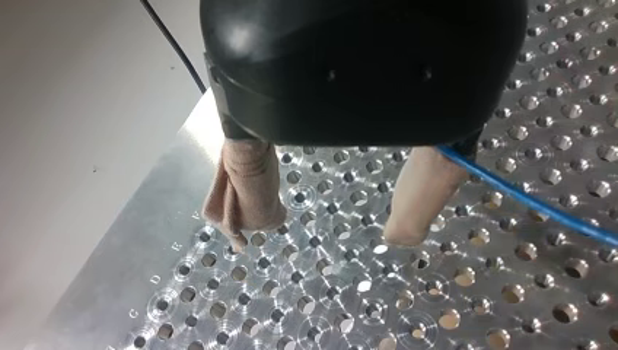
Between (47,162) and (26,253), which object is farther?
(47,162)

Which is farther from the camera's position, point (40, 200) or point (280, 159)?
point (40, 200)

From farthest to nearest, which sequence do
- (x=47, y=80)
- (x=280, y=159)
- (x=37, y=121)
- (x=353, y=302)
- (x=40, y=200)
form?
(x=47, y=80), (x=37, y=121), (x=40, y=200), (x=280, y=159), (x=353, y=302)

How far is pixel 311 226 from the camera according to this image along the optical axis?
0.228 meters

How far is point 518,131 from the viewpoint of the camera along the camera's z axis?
224mm

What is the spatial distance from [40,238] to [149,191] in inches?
45.10

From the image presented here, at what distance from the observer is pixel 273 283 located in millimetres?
218

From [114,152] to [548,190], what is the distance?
129.4cm

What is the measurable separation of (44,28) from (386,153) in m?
1.964

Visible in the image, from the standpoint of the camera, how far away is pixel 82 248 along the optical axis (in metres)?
1.153

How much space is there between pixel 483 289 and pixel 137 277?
6.90 inches

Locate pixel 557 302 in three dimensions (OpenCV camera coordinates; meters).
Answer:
(0.099, 0.046, 0.181)

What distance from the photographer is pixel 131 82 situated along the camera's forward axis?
143.0cm

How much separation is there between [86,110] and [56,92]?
0.189 metres

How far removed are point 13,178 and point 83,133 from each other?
0.817 feet

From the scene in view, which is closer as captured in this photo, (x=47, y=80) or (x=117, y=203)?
(x=117, y=203)

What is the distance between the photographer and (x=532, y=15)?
25.7cm

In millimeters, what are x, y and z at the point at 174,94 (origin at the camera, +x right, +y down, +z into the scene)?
(-426, -289, 1354)

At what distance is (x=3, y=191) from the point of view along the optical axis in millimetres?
1339

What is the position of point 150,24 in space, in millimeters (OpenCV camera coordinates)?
(-574, -579, 1565)

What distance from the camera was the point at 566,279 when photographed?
0.604ft

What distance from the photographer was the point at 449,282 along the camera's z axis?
196 mm

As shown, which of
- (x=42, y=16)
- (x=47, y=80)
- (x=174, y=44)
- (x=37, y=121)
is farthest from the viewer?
(x=42, y=16)
